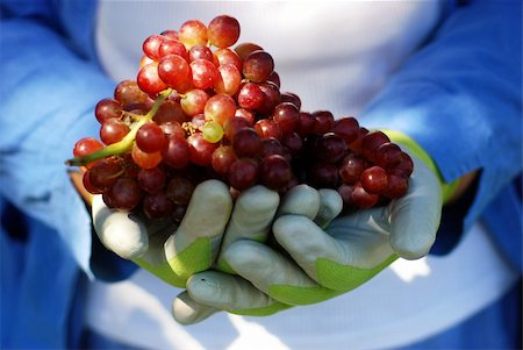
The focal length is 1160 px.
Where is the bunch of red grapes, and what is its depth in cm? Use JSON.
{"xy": [226, 131], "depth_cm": 67.6}
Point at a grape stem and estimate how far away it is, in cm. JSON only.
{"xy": [124, 141], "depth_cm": 67.2}
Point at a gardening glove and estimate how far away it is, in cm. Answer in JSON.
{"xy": [322, 251], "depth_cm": 68.8}
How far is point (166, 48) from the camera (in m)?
0.701
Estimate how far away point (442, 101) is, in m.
0.893
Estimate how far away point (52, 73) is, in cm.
92.5
